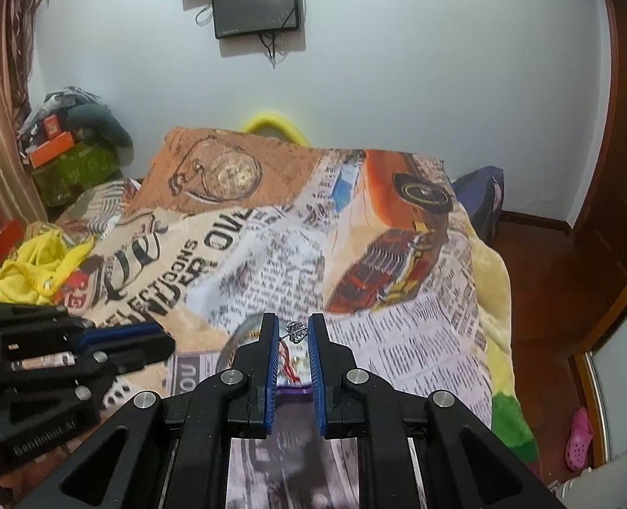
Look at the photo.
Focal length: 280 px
Is it more than 2000 millimeters from the camera to the spot at pixel <420, 134>? (yes/no) no
Is the spot at pixel <277, 262> nearer to the camera than the spot at pixel <97, 117>, or the other way round? The spot at pixel <277, 262> is nearer the lens.
Depth estimate for the spot at pixel <195, 107>, please. Answer in millimetres. That's 1219 millimeters.
How far away from the viewer does the spot at pixel <397, 255> sit? Answer in millimetres. Estimated at 389 millimeters.
